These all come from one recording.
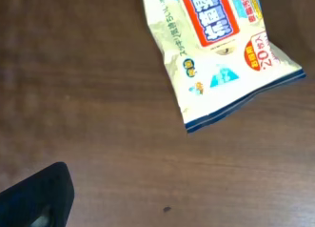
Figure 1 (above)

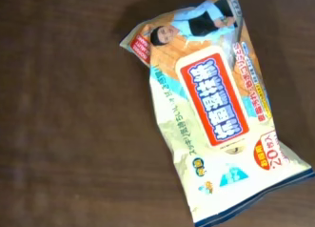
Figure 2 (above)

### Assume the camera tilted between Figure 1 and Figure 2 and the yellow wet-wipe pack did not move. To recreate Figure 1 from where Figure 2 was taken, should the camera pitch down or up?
down

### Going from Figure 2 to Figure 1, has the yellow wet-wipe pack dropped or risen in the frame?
risen

